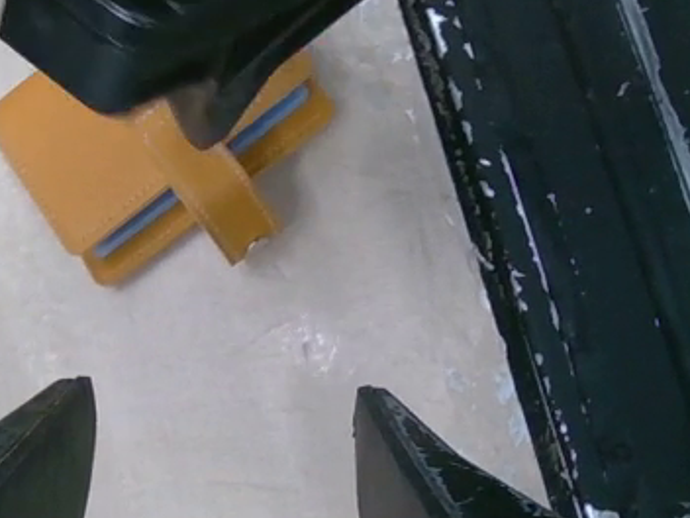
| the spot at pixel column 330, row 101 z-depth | 293 mm. |
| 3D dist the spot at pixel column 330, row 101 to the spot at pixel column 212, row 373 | 103 mm. |
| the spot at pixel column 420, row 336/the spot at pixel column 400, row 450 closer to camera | The spot at pixel column 400, row 450. |
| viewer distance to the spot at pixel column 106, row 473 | 290 mm. |
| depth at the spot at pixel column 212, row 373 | 291 mm. |
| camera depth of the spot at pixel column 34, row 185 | 284 mm. |
